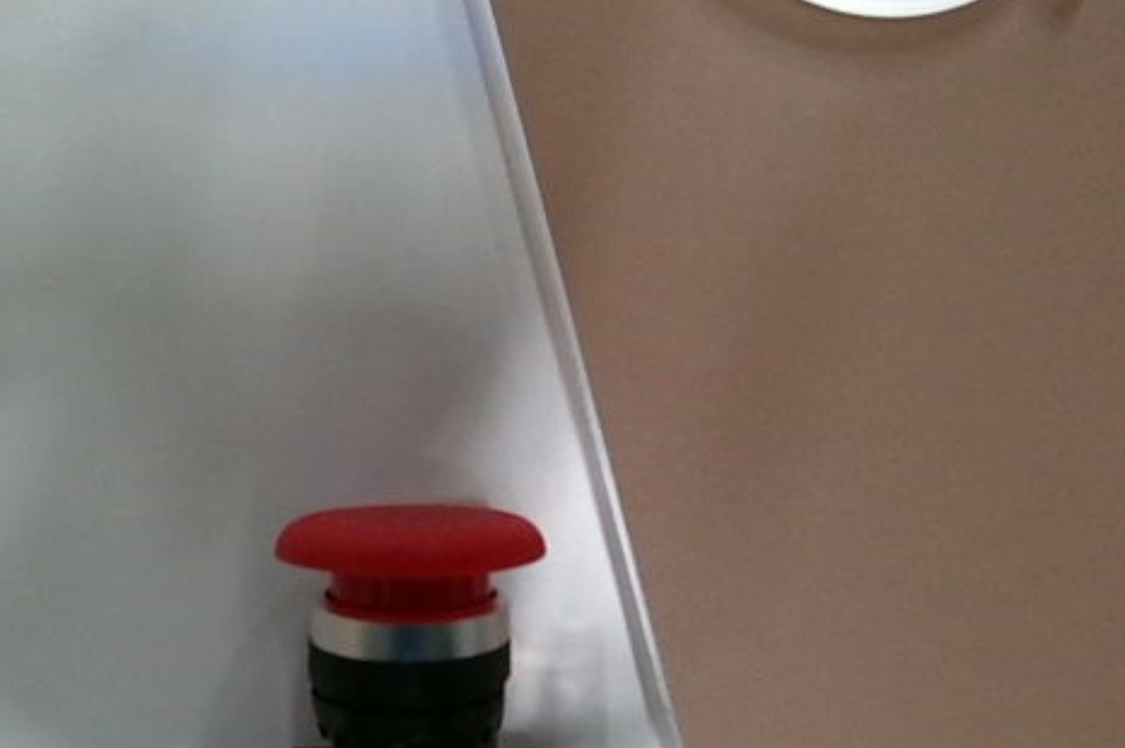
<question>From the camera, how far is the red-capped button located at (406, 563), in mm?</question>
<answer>Approx. 142mm</answer>
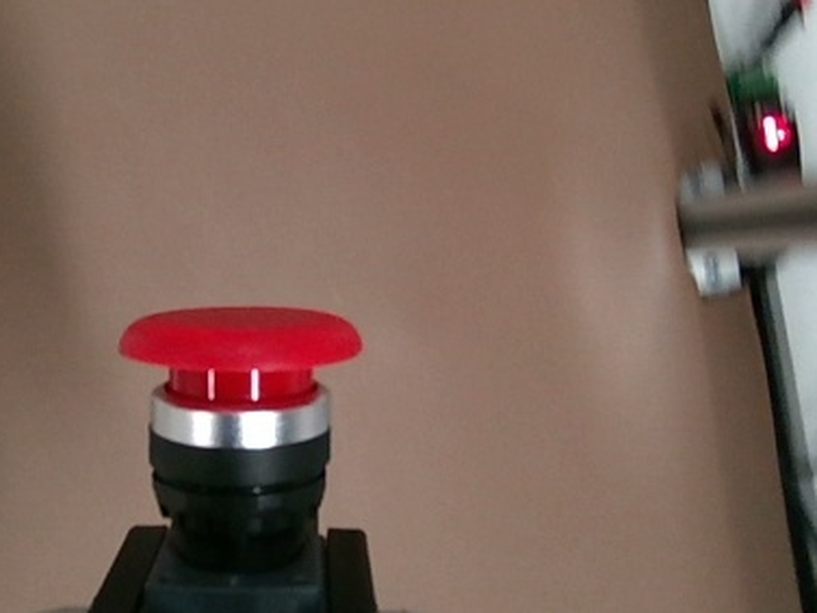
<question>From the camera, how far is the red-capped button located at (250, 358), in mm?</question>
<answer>Approx. 124mm</answer>
